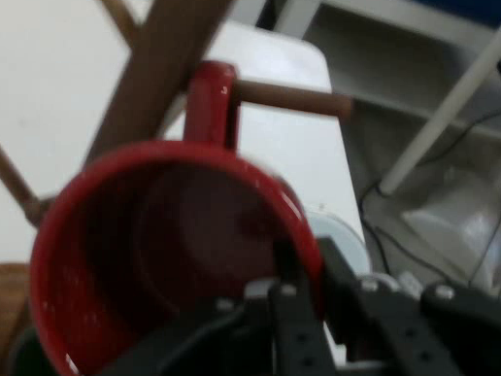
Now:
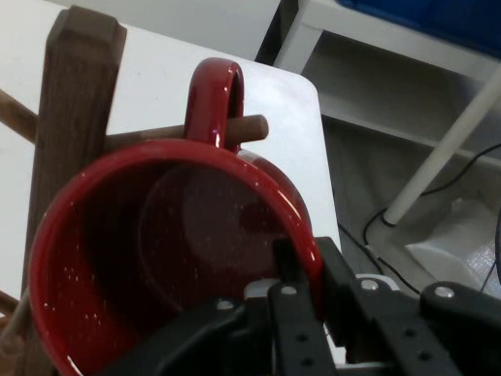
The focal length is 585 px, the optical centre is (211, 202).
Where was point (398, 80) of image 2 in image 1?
[392, 51]
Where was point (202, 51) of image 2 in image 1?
hidden
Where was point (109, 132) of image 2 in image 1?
hidden
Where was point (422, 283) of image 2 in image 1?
[418, 251]
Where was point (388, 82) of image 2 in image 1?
[383, 53]
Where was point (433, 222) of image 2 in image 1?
[427, 191]
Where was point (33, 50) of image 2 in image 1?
[45, 21]
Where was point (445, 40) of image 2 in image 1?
[441, 9]
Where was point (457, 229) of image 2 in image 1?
[452, 198]
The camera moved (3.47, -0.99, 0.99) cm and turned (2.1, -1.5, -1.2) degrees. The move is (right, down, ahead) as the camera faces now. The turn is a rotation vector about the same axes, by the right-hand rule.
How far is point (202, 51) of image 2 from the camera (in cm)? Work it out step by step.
In image 1: hidden, so can't triangulate
Depth ≈ 73.4 cm
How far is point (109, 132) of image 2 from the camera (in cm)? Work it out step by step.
In image 1: hidden, so can't triangulate
Depth ≈ 59.5 cm
